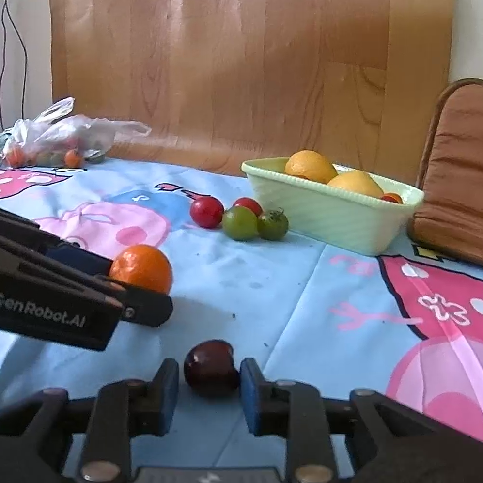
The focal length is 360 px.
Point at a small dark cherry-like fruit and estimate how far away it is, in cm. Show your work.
Position in the image: (210, 369)
Edges: (203, 341), (217, 398)
Apparent size = √((217 - 203)² + (398 - 341)²) = 59 px
Physical size ≈ 2.5 cm
Depth = focal length × physical size / apparent size = 360 × 2.5 / 59 = 15.3 cm
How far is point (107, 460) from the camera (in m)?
0.060
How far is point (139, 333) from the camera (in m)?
0.193
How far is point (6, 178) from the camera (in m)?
0.476
